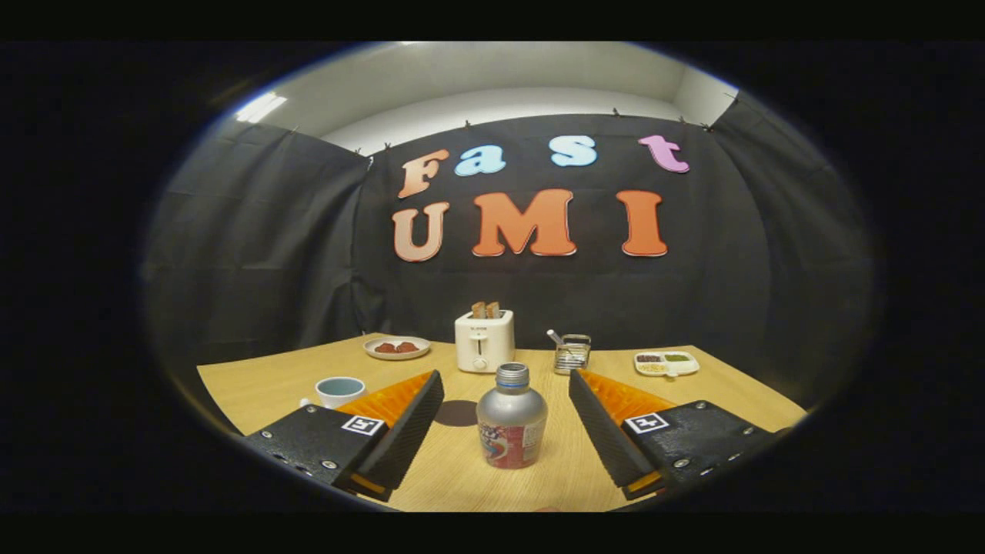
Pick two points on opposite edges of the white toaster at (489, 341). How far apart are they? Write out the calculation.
Real size ~ 15.2 cm
Edge pixels: (455, 343), (513, 340)
Size in pixels = sqrt((513 - 455)**2 + (343 - 340)**2) = 58 px
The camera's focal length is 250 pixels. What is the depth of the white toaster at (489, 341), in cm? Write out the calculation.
Distance from the camera = focal length * real size / size in pixels = 250 * 15.2 / 58 = 65.5 cm
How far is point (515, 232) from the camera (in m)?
0.917
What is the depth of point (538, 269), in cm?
89.7
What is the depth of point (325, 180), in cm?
95.1
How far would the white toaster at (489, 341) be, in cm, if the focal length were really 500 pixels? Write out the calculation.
Distance from the camera = focal length * real size / size in pixels = 500 * 15.2 / 58 = 131.0 cm
